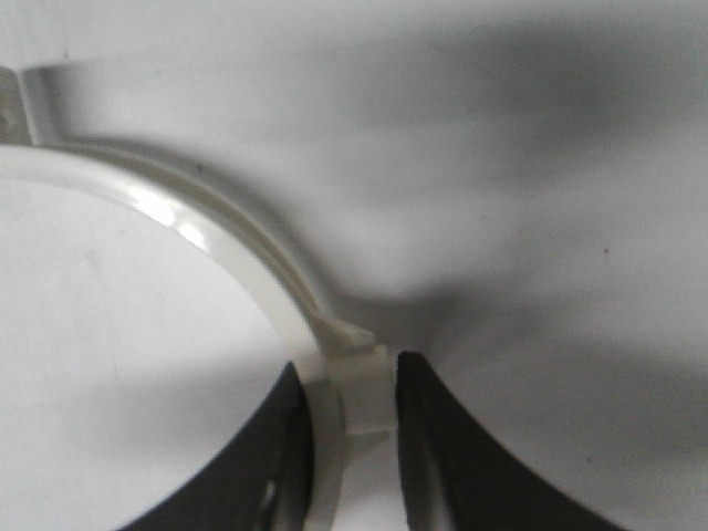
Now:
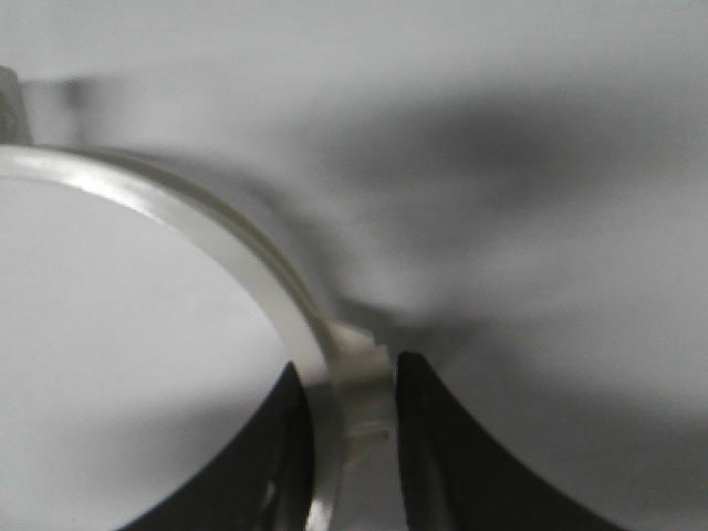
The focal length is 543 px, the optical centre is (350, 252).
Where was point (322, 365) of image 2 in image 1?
moved
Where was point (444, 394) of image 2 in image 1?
on the gripper
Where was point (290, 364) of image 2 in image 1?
on the gripper
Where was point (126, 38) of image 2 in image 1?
out of view
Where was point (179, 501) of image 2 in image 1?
on the gripper
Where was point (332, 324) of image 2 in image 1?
moved
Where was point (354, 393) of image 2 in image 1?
moved
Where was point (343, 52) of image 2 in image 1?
out of view
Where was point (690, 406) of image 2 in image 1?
out of view
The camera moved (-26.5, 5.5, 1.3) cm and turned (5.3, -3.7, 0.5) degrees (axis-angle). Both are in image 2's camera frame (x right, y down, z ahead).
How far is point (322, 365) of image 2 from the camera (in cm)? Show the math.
In image 1: it moved, so can't triangulate
Depth ≈ 10.1 cm
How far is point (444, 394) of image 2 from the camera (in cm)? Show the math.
In image 1: it moves with the camera, so can't triangulate
Depth ≈ 9.5 cm
